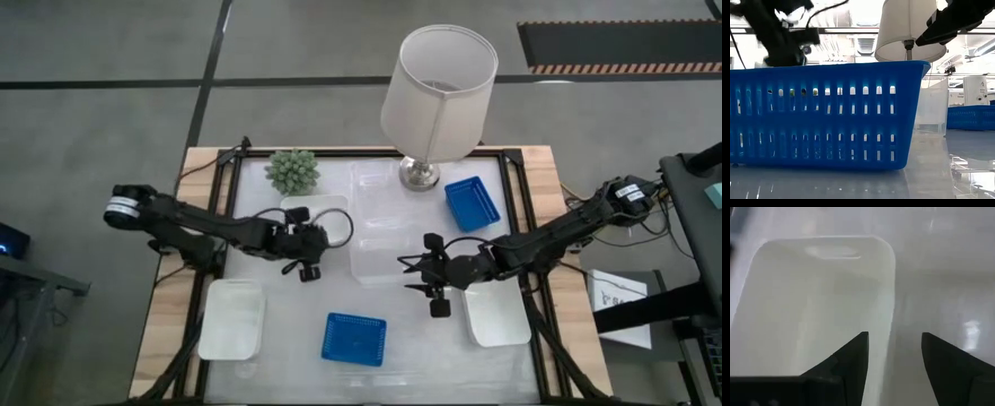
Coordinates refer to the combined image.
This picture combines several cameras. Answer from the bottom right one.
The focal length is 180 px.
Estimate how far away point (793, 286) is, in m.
0.218
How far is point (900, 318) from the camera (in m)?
0.204
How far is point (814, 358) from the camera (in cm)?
21.8
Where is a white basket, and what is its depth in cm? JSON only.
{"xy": [812, 312], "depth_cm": 23.1}
